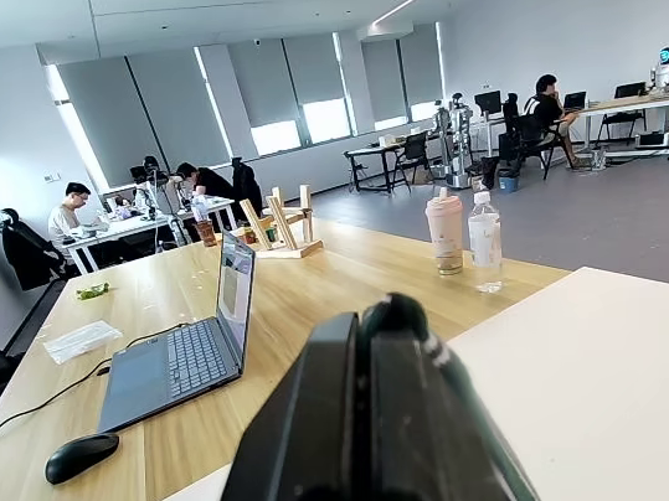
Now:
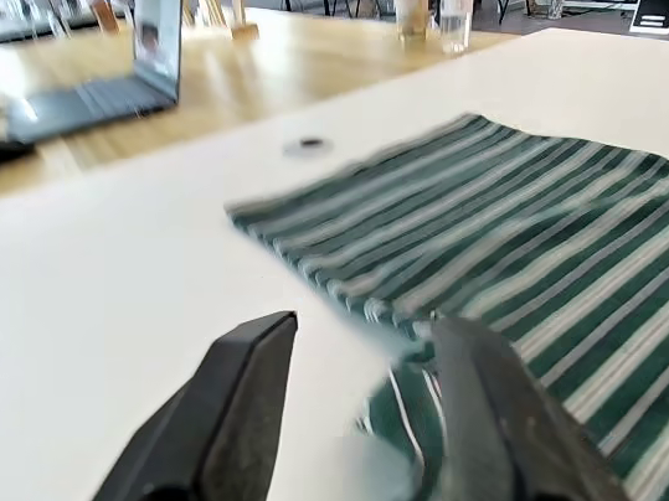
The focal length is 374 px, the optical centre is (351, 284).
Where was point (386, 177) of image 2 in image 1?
out of view
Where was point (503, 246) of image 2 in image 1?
out of view
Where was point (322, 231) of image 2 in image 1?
out of view
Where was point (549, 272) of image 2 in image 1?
out of view
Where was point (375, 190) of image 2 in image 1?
out of view
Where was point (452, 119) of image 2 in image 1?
hidden
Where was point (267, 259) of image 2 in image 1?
out of view
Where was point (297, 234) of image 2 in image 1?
out of view
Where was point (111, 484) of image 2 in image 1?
on the gripper
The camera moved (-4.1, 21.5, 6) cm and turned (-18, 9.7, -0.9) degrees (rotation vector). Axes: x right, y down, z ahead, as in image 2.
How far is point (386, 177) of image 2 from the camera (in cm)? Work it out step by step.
Same point in image 1: out of view, so can't triangulate
Depth ≈ 33.9 cm
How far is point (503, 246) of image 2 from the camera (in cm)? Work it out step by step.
Same point in image 1: out of view, so can't triangulate
Depth ≈ 25.5 cm
